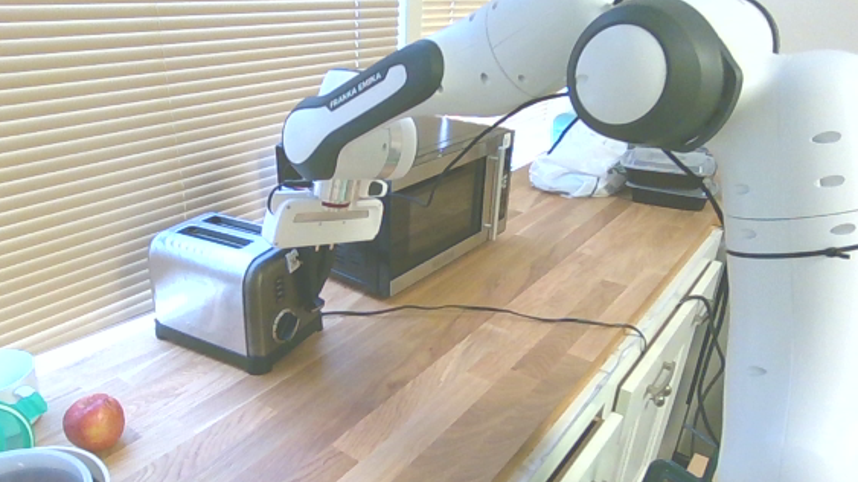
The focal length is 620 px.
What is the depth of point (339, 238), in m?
0.945
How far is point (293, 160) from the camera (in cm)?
74.3
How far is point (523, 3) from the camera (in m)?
0.541
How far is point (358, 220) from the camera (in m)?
0.954
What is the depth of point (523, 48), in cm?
55.2
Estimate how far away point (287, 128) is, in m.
0.742
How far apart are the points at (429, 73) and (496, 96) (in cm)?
6.9
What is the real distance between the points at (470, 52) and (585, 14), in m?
0.113
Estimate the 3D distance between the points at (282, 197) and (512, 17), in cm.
41.5
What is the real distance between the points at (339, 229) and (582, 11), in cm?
50.0
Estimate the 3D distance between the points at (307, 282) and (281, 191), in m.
0.173
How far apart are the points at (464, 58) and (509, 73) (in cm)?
4.8
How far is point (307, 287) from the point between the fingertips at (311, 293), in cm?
1.4
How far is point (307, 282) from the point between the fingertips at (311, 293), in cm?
2.2
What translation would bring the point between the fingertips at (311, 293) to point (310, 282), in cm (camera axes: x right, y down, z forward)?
0.0, -1.7, -2.1
